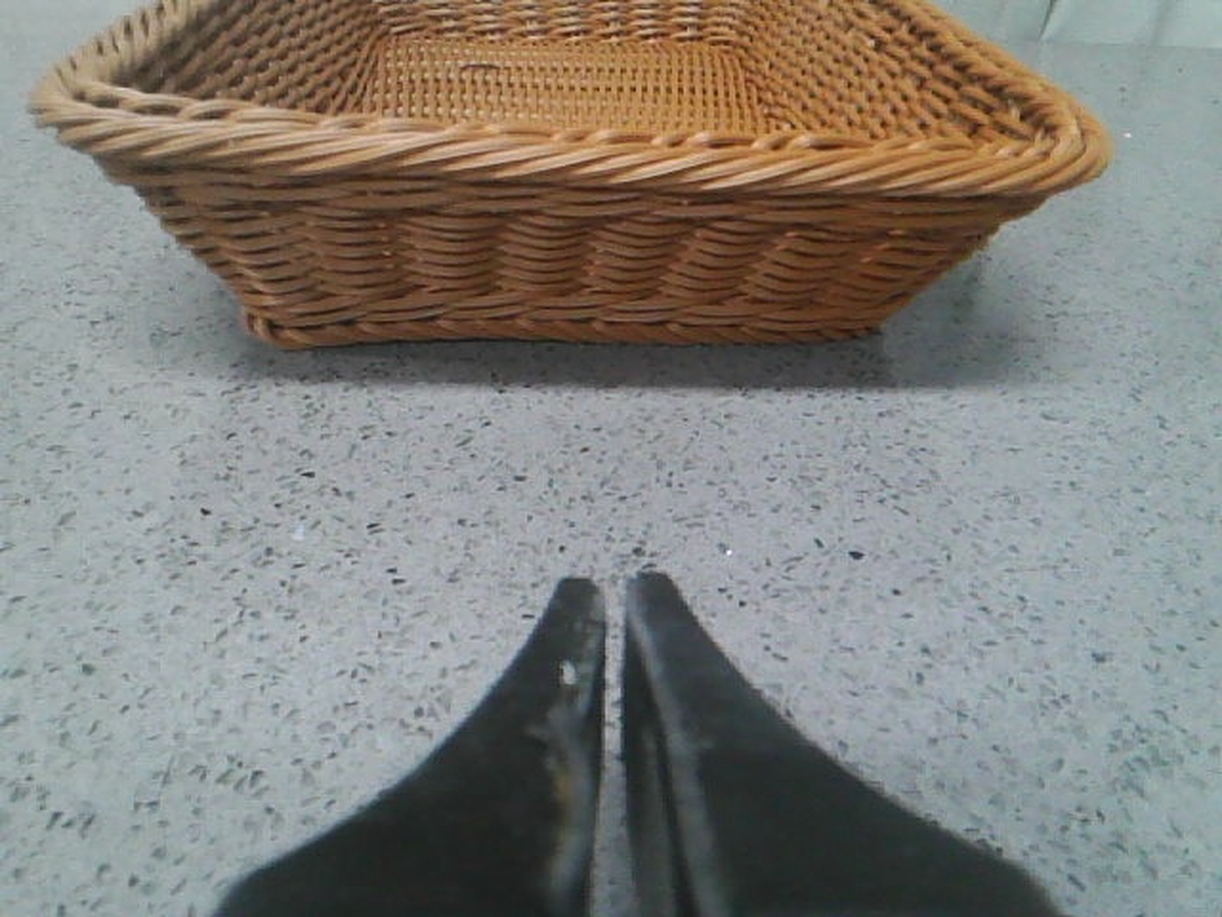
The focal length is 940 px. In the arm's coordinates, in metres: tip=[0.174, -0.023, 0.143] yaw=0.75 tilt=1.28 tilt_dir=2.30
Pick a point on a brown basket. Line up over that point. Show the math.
Brown basket: pixel (575, 213)
Where the gripper would land: (585, 844)
Gap right in the picture ≈ -0.008 m
Gap up in the picture ≈ 0.115 m
Picture right, in the arm's axes = (cos(yaw), sin(yaw)) = (cos(0.75), sin(0.75)) = (0.732, 0.682)
Picture up, in the arm's axes = (-sin(yaw), cos(yaw)) = (-0.682, 0.732)
Move = gap right * picture right + gap up * picture up = -0.008 * (0.732, 0.682) + 0.115 * (-0.682, 0.732) = (-0.084, 0.079) m
Target = tip + move = (0.174, -0.023) + (-0.084, 0.079) = (0.090, 0.056) m
Length of the move = sqrt((-0.084)^2 + 0.079^2) = 0.115 m
Lined up to begin with (within 0.02 m)? 0.115 >= 0.02, so no
